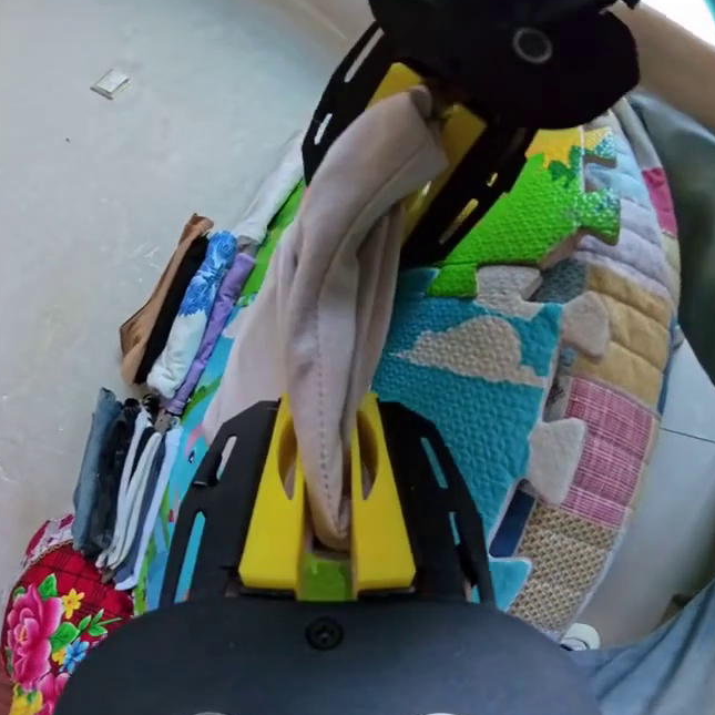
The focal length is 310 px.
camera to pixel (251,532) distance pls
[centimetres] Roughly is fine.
approx. 6 centimetres
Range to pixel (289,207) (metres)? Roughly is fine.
approx. 0.64 metres
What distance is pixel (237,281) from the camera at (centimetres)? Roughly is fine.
approx. 60 centimetres
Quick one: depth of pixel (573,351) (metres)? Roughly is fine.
approx. 0.15 metres
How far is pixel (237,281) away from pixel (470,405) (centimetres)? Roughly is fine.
approx. 56 centimetres
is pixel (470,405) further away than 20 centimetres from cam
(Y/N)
N
